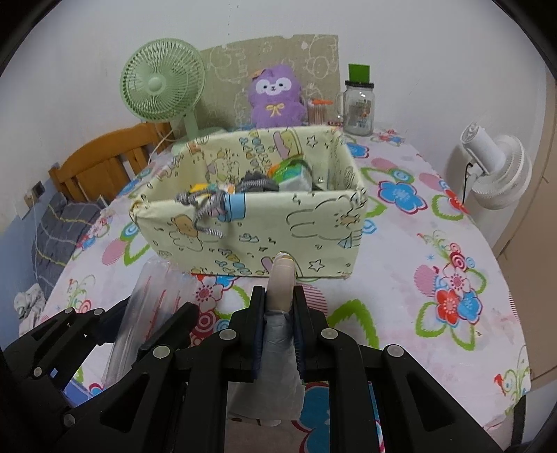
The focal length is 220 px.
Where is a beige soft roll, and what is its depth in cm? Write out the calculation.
Pixel: (283, 275)
Edges: (268, 280), (294, 285)
Size in pixels = √((294 − 268)² + (285 − 280)²) = 26 px
Real size ≈ 1.4 cm
Distance = focal length × real size ÷ size in pixels = 220 × 1.4 ÷ 26 = 11.8 cm
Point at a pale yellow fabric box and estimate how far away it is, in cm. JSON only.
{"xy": [313, 223], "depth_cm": 14.7}
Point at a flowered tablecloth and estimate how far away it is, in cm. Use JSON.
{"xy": [435, 244], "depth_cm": 20.9}
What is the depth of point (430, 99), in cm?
44.0
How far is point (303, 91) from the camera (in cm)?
51.3
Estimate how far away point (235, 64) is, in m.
0.459
